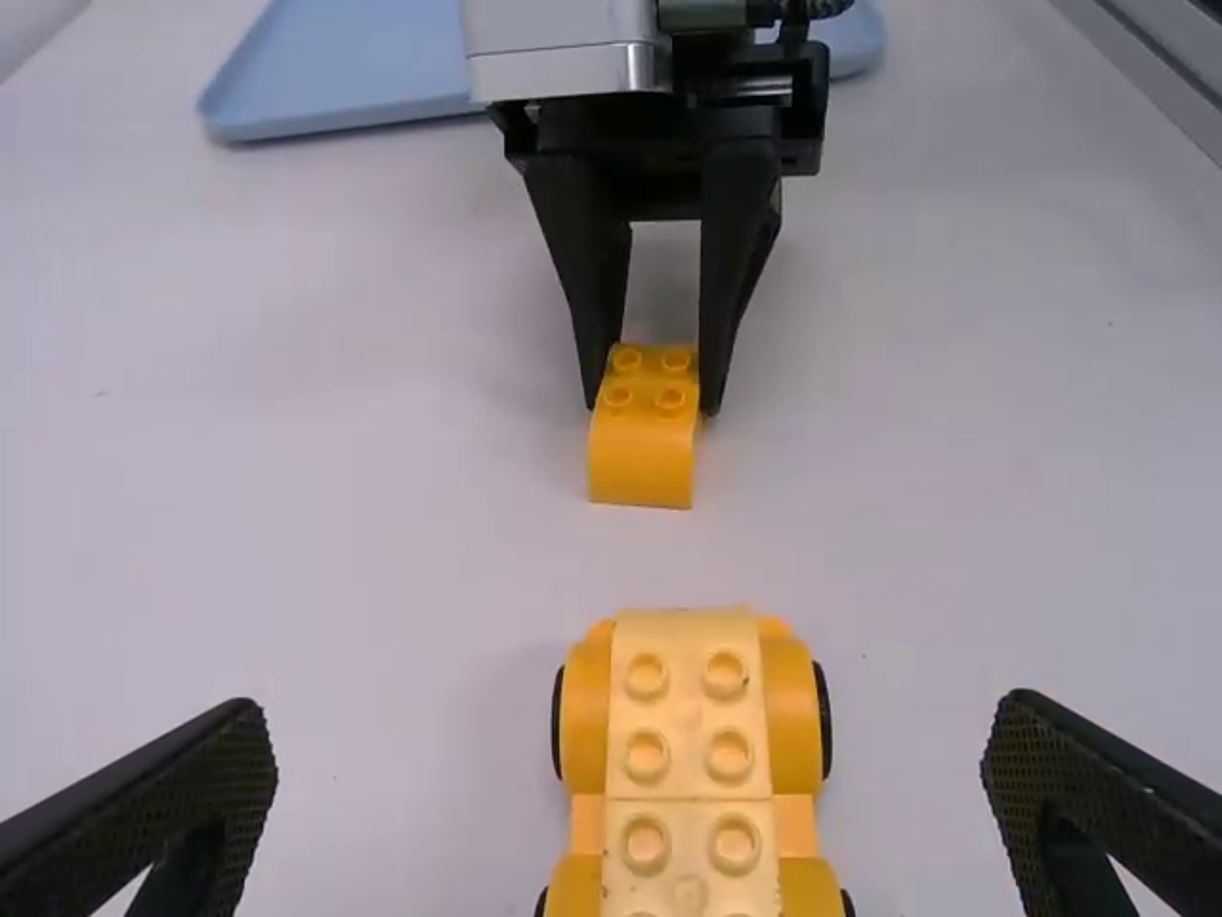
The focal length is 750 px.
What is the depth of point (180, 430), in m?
0.269
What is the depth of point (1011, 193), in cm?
31.7
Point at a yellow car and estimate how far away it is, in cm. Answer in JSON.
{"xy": [688, 736], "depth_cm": 14.5}
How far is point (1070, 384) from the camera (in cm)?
24.6
